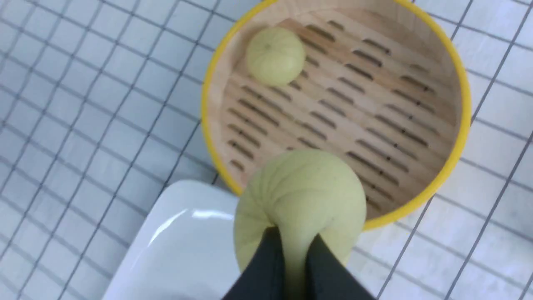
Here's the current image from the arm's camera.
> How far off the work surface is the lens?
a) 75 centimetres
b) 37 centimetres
b
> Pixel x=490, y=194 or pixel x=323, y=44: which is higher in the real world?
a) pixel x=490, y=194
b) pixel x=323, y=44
b
